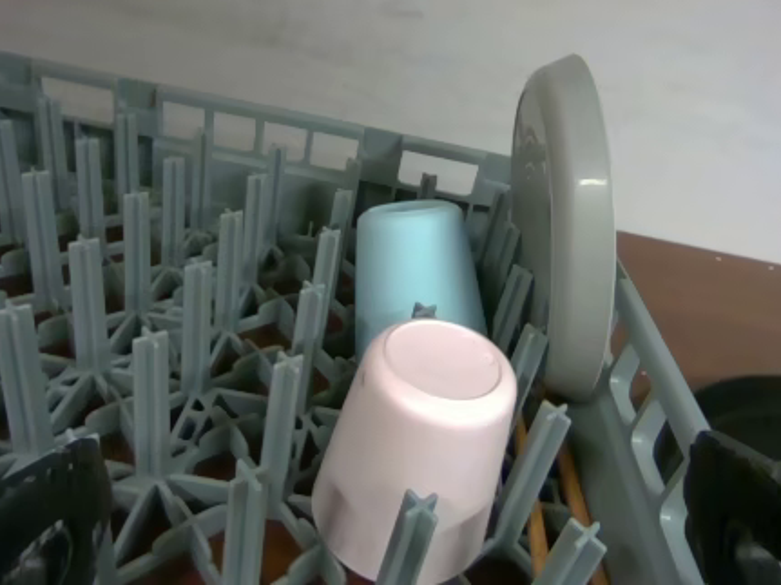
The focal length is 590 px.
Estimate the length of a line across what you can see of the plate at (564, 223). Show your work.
True span ≈ 17.1 cm
Edges: (550, 63), (576, 401)
Span in the image = sqrt((576 - 550)^2 + (401 - 63)^2) = 339 px
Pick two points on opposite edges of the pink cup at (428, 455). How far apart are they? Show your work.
True span ≈ 6.5 cm
Edges: (334, 430), (499, 475)
Span in the image = sqrt((499 - 334)^2 + (475 - 430)^2) = 171 px
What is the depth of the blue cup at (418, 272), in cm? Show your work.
True span ≈ 6.4 cm
Edges: (356, 284), (474, 263)
Span in the image = sqrt((474 - 356)^2 + (284 - 263)^2) = 120 px
Depth = focal length * true span / span in the image = 590 * 6.4 / 120 = 31.5 cm
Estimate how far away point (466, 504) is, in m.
0.21
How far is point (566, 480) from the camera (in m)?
0.30
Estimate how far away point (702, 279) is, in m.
0.58
